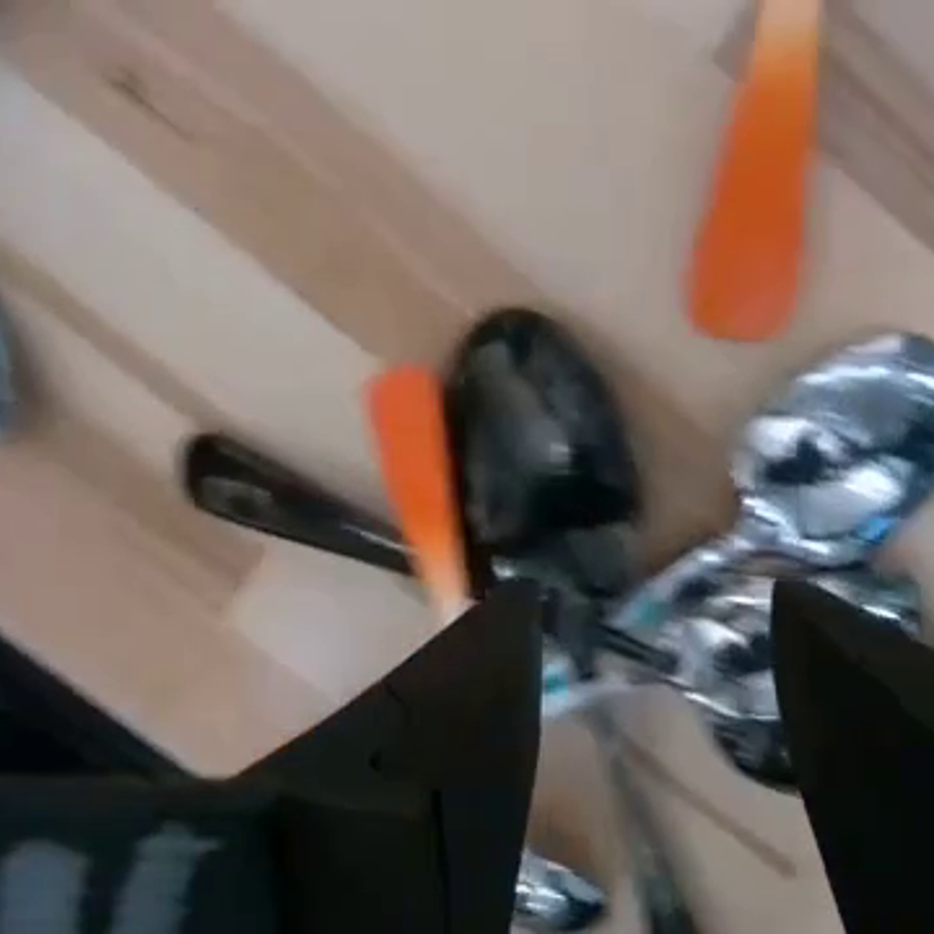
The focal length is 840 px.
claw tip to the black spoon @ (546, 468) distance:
6.8 cm
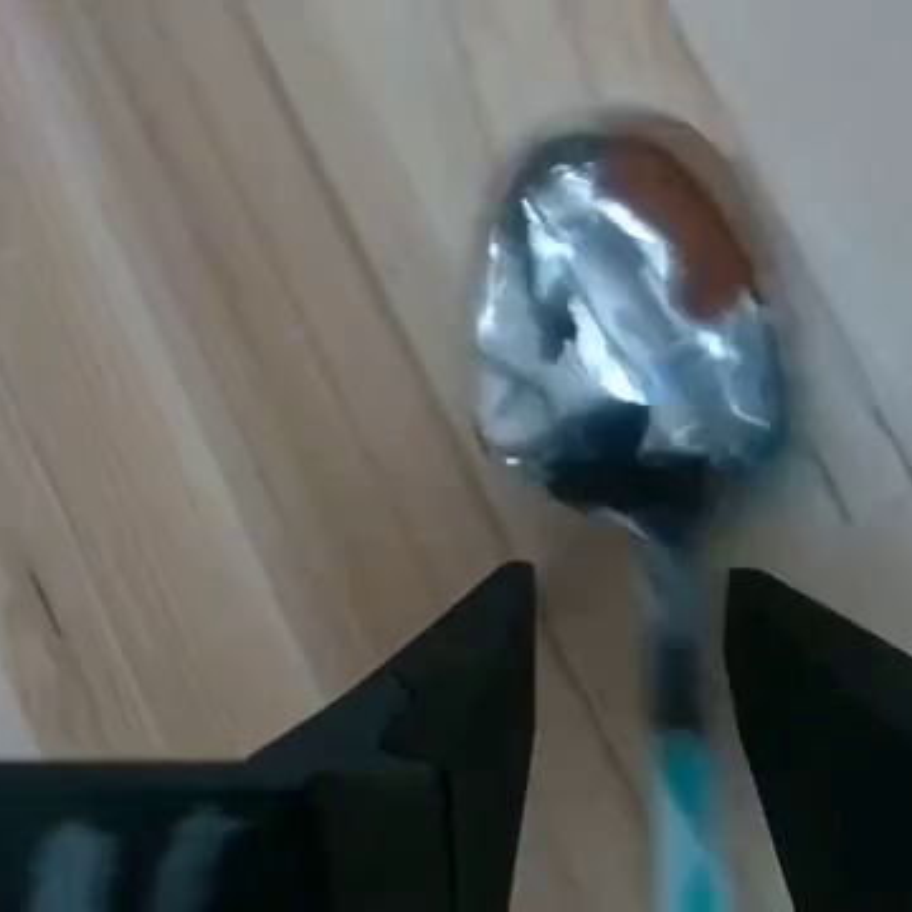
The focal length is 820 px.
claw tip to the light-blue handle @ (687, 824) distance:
2.9 cm
